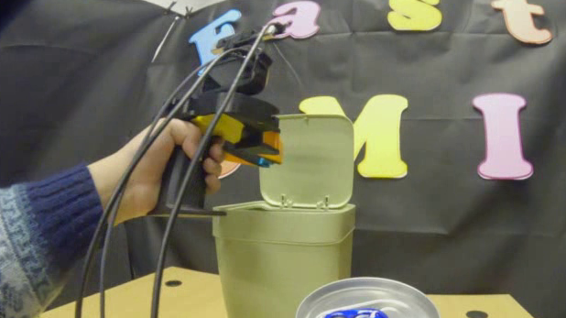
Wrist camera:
- Is point 488,173 less than 200 centimetres from the camera?
- yes
- please estimate depth for point 336,252
No need to be exact.
- approx. 39 centimetres
- How distant is point 336,252 from point 536,169? No need to be exact.
- approx. 67 centimetres
- Work out how far point 536,169 is from the camera's viewpoint. No need to be exact.
- approx. 59 centimetres
- What's the range from the camera to point 306,109? No need to be exact.
- approx. 98 centimetres
- Who's closer to the camera, point 321,165 or point 142,125?
- point 321,165
- Say the depth of point 411,67. No need to be exact.
- approx. 86 centimetres
